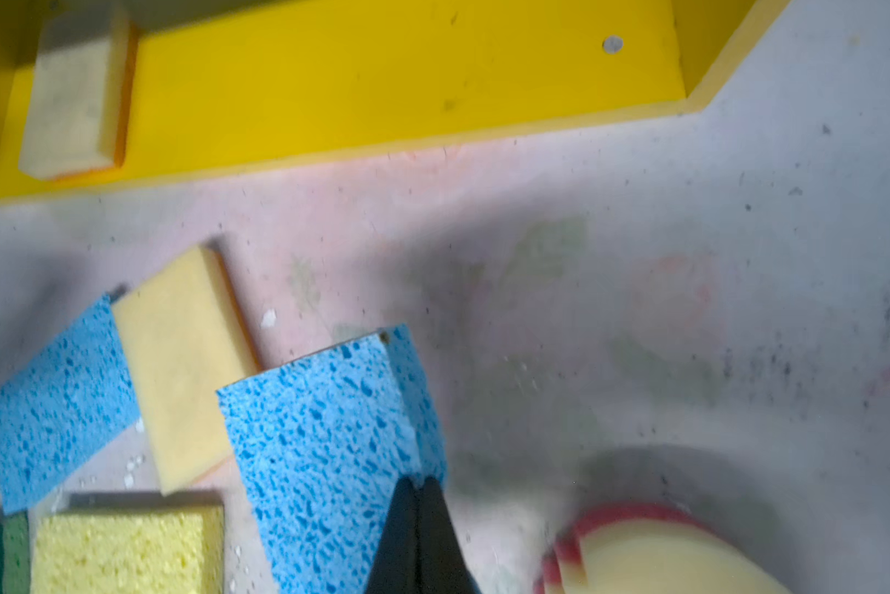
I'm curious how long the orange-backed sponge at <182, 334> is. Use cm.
About 11.5 centimeters.

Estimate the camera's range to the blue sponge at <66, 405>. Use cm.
About 23.9 centimeters.

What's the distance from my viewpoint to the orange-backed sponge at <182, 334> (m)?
About 0.219 meters.

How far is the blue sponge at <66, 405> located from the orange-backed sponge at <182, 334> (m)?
About 0.101 meters.

